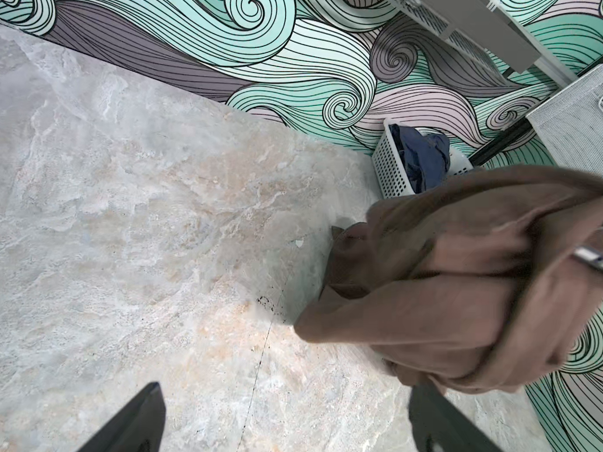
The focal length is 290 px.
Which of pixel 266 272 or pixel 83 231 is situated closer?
pixel 83 231

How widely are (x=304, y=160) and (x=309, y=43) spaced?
22.8 cm

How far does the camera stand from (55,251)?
35.4cm

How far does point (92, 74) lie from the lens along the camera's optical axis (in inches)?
19.98

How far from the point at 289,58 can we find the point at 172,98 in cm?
25.6

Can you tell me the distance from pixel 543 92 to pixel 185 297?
0.970 metres

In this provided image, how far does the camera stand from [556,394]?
0.715 m

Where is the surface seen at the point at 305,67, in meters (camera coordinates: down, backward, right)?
(-0.325, -0.647, 0.006)

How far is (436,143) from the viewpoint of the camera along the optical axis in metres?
0.843

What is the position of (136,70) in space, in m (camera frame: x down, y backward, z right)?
(-0.299, -0.585, -0.340)

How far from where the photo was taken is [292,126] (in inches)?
29.86

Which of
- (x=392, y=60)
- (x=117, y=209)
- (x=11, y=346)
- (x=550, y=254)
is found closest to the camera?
(x=550, y=254)

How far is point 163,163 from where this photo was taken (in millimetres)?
496

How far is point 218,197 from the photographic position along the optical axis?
52.1cm

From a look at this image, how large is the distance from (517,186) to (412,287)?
117 mm

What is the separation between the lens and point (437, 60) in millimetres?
683

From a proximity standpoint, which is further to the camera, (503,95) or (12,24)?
(503,95)

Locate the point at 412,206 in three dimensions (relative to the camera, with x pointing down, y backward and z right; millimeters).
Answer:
(-20, -331, 121)

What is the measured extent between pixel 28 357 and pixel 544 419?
100.6 cm

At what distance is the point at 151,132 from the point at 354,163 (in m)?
0.505

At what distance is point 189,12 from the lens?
525 mm

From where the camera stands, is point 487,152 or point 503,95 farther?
point 487,152

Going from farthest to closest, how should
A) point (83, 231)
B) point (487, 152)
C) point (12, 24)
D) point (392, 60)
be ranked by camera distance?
1. point (487, 152)
2. point (392, 60)
3. point (12, 24)
4. point (83, 231)
